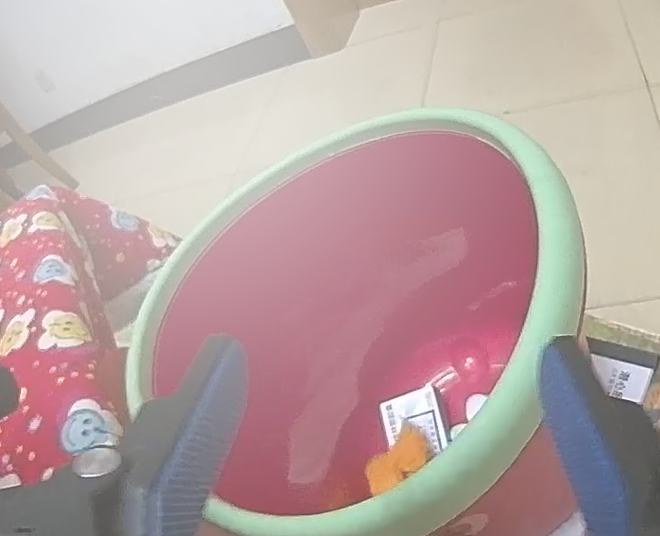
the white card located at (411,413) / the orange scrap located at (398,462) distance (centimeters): 5.1
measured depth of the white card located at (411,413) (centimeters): 46.5
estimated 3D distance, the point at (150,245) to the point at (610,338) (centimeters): 45.3
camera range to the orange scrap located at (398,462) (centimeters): 42.5
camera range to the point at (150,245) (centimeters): 59.3
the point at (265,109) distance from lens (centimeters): 163.1
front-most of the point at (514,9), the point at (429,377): point at (429,377)
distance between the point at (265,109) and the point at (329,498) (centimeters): 139.8
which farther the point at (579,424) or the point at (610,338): point at (610,338)
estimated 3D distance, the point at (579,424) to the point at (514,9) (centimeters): 153.7
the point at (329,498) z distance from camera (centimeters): 39.0
